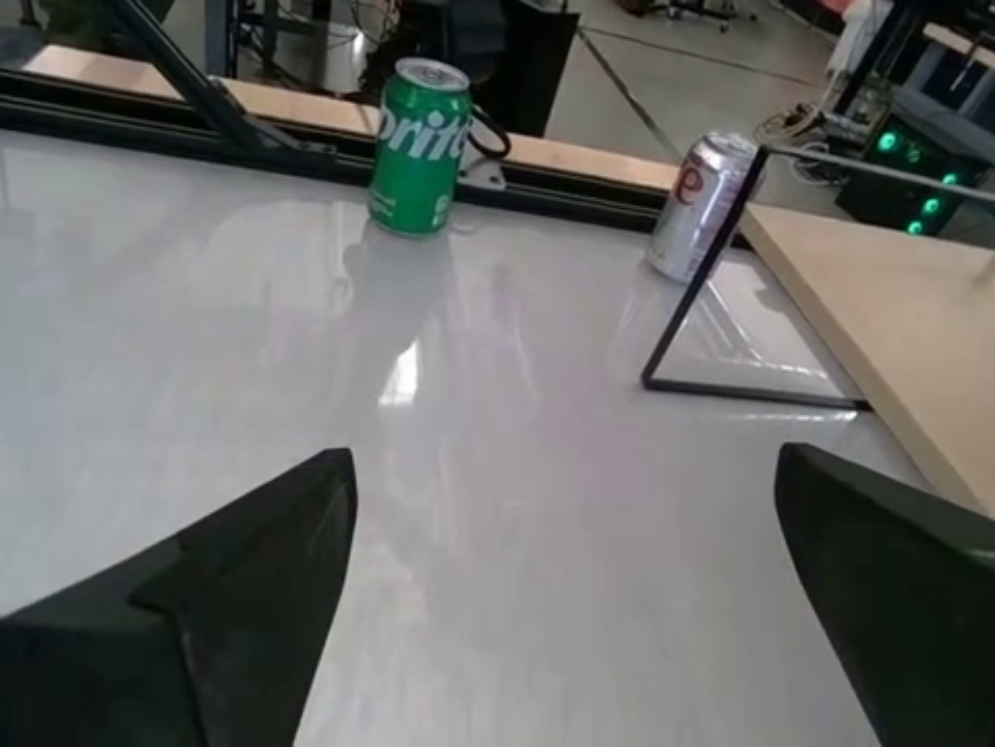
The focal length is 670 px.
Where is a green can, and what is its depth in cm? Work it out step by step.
Position in the image: (428, 96)
Opposite edges: (401, 233), (436, 61)
Size in pixels = √((436 - 401)² + (233 - 61)²) = 176 px
Actual size ≈ 13.2 cm
Depth = focal length × actual size / size in pixels = 670 × 13.2 / 176 = 50.2 cm
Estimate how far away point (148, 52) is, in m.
0.490
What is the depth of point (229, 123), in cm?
54.6
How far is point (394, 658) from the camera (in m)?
0.289
